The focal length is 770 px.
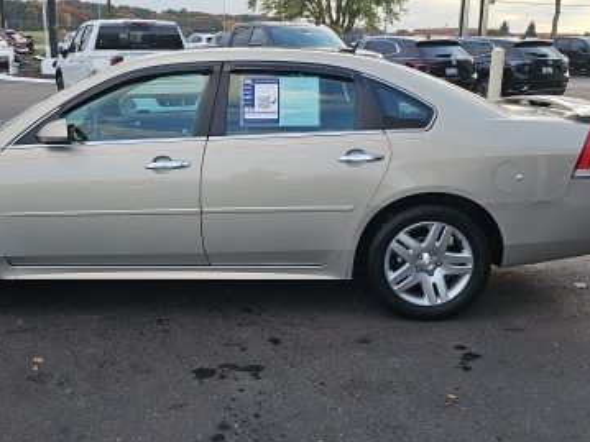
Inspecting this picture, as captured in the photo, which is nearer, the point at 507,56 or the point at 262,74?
the point at 262,74

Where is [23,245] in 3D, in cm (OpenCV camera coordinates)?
(-153, 14, 428)

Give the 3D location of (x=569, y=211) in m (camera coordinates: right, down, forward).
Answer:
(1.55, -0.06, 4.54)

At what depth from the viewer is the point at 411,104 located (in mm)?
4490

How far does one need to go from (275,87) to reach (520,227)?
1603 millimetres

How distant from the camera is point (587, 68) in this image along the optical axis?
3133cm

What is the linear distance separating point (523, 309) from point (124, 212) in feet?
8.13

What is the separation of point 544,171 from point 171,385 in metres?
2.40

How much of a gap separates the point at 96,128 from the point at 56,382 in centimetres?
146

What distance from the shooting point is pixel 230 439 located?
3.22 metres

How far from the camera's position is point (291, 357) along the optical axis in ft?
13.2

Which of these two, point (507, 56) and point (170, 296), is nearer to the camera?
point (170, 296)

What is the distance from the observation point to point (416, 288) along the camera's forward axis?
4555mm

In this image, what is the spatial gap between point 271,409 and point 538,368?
143 centimetres

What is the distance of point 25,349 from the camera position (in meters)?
4.00

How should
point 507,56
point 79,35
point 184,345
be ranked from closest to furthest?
point 184,345 < point 79,35 < point 507,56

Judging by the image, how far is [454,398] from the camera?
144 inches

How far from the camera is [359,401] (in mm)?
3584

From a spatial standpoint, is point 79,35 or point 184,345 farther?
point 79,35

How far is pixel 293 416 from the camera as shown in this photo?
3.43 meters

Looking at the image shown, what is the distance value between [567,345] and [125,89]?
282 centimetres

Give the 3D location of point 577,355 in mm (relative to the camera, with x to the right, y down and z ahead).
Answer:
(1474, 705, 4200)

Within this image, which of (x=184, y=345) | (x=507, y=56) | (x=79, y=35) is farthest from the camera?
(x=507, y=56)
